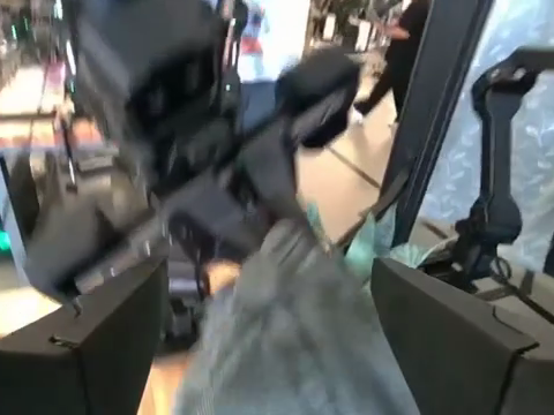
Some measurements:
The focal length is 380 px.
depth of the spot at pixel column 525, row 163
Roughly is fine.
~2.3 m

Quick one: depth of the spot at pixel column 540, row 206? Roughly is fine.
~2.2 m

Could you check if the spot at pixel column 195, row 37 is closer to the camera than 0.07 m? Yes or no?
No

Depth reading at the spot at pixel column 533, row 135? Roughly is fine.
~2.2 m

